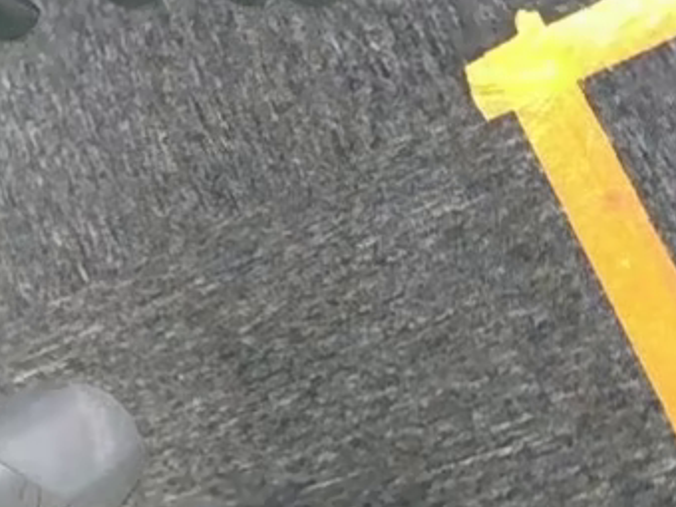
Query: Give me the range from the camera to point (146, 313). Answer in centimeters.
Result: 60.9 centimeters
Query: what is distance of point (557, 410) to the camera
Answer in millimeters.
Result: 550 millimeters
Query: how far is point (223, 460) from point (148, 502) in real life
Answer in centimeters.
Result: 6.5 centimeters
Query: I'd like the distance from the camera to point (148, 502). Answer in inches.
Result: 23.7 inches
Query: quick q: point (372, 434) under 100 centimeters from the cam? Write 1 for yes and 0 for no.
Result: 1
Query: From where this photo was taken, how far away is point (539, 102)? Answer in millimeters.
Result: 558 millimeters
